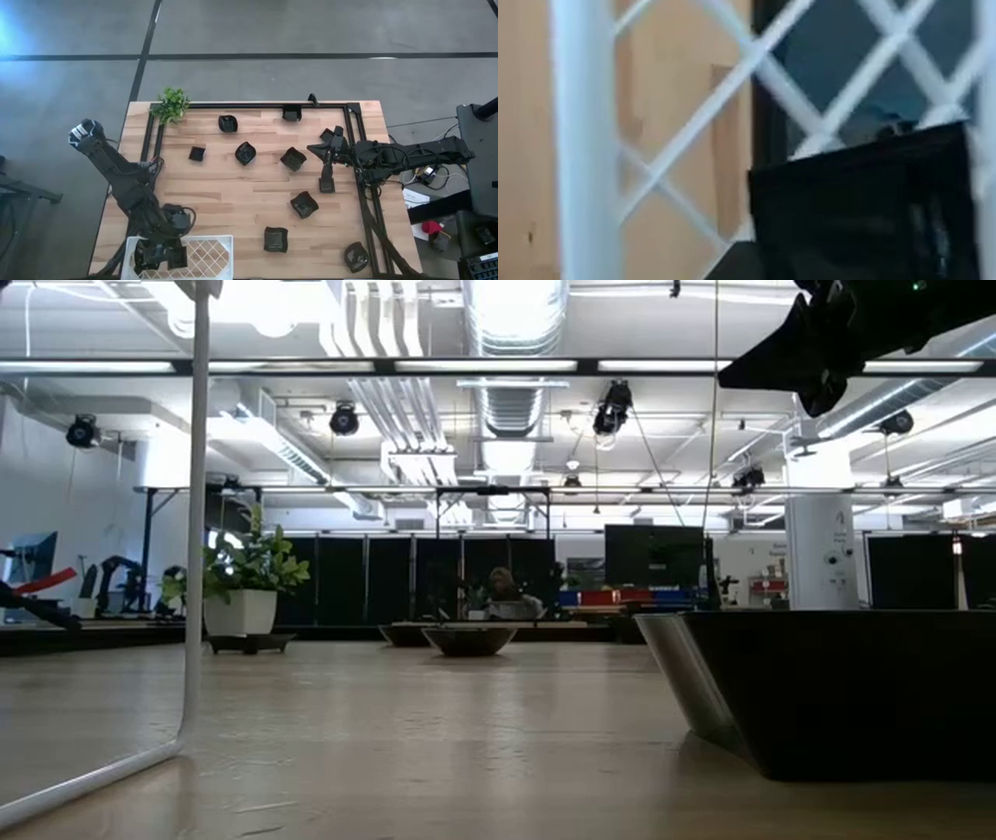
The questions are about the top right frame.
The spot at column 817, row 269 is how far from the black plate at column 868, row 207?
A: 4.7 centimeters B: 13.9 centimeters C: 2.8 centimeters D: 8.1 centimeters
C: 2.8 centimeters
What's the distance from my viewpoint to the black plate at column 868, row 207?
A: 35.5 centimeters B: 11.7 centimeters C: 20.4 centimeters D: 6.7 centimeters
B: 11.7 centimeters
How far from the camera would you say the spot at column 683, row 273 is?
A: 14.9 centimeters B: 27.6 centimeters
B: 27.6 centimeters
